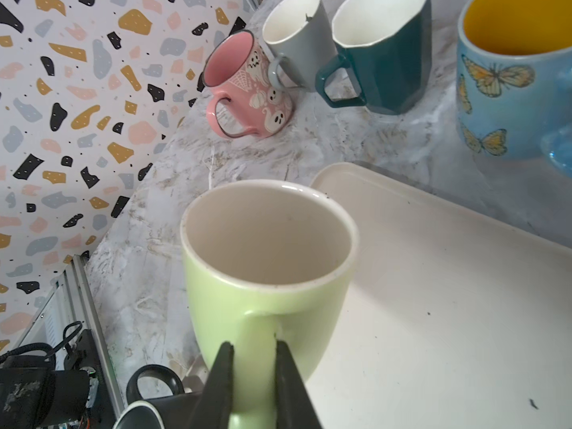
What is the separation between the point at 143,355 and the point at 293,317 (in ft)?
1.271

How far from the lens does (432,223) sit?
271 millimetres

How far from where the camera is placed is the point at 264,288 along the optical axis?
3.65 inches

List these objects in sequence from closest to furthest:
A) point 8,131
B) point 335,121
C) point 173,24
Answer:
point 335,121, point 8,131, point 173,24

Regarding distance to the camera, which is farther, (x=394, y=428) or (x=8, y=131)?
(x=8, y=131)

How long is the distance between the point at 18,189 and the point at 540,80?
2.438 ft

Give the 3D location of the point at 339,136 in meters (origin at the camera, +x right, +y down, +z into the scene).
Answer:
(0.067, -0.097, 0.359)

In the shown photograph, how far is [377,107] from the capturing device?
0.319m

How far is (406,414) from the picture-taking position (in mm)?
232

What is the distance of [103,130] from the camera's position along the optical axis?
1.742 ft

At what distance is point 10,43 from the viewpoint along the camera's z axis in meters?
0.388

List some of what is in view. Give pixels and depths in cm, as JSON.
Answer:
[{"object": "handle", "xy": [254, 383], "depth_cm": 7.9}]

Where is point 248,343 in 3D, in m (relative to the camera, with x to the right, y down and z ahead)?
(-0.012, 0.038, 0.086)

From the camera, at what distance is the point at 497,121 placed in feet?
0.741

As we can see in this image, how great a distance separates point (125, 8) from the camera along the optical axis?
47.5 cm

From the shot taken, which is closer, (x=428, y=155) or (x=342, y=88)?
(x=428, y=155)

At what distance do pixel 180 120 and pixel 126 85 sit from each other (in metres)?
0.139

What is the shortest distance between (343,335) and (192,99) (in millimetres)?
598
